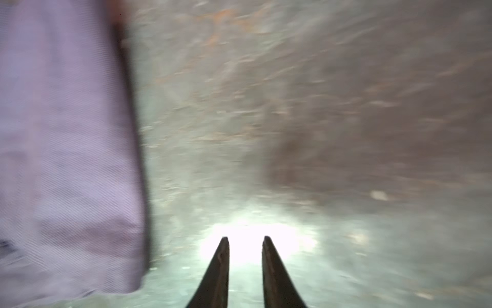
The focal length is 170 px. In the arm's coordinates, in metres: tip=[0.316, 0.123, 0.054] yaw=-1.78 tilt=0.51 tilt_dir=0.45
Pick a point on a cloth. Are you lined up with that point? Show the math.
Cloth: at (72, 200)
Going straight down, the gripper lands at: (259, 214)
Gap right in the picture ≈ -0.182 m
Gap up in the picture ≈ -0.002 m
Picture right, in the arm's axes = (cos(yaw), sin(yaw)) = (cos(-1.78), sin(-1.78)) = (-0.208, -0.978)
Picture up, in the arm's axes = (-sin(yaw), cos(yaw)) = (0.978, -0.208)
Move = gap right · picture right + gap up · picture up = -0.182 · (-0.208, -0.978) + (-0.002) · (0.978, -0.208) = (0.036, 0.178) m
Target = tip + move = (0.316, 0.123) + (0.036, 0.178) = (0.352, 0.301) m
Length of the move = √(0.036² + 0.178²) = 0.182 m
Lined up (within 0.02 m)? 0.182 ≥ 0.02, so no
